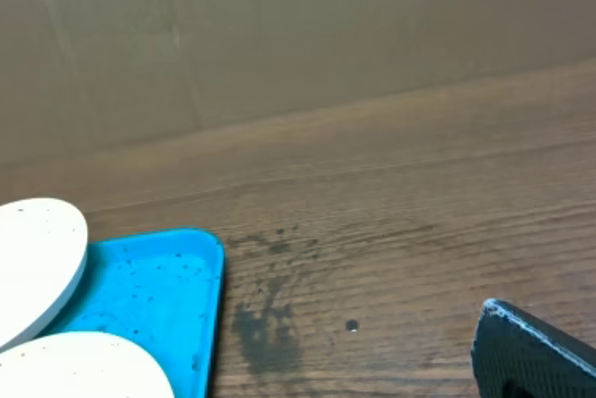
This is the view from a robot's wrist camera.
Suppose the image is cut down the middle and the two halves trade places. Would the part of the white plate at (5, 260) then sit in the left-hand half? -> no
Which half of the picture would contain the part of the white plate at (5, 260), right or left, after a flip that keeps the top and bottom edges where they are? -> right
